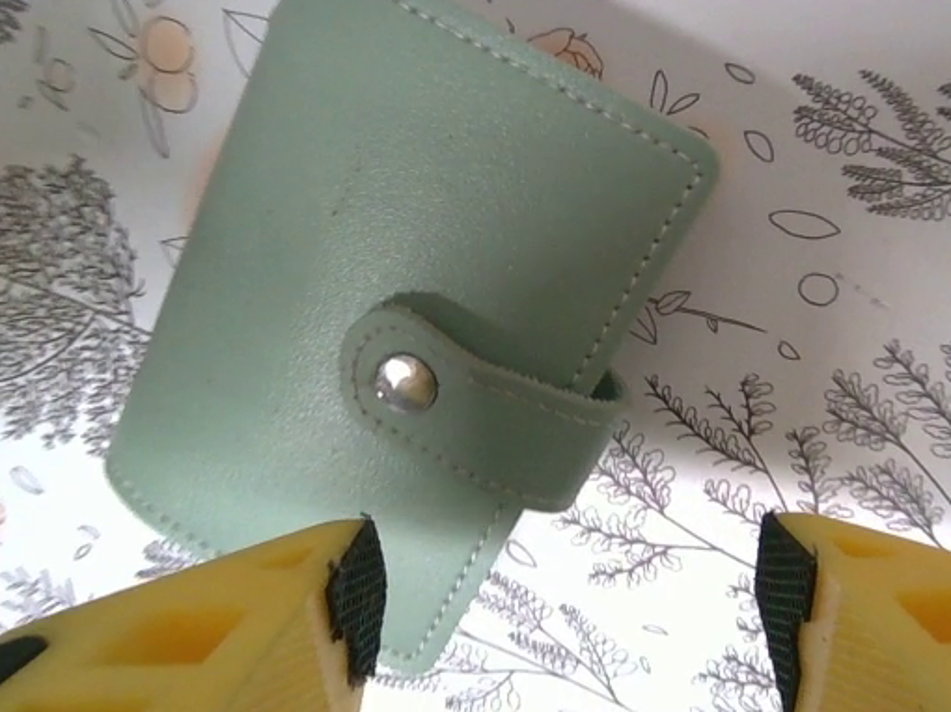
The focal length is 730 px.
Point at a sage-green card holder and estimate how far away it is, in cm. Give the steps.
Pixel: (439, 226)
Edges: (193, 229), (617, 413)
Size in the image = √((617 - 193)² + (413 - 229)²) = 462 px
Real size ≈ 7.5 cm
Distance from the camera = focal length · real size / size in the image = 730 · 7.5 / 462 = 11.9 cm
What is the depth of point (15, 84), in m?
0.142
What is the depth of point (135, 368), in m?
0.148
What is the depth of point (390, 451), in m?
0.116
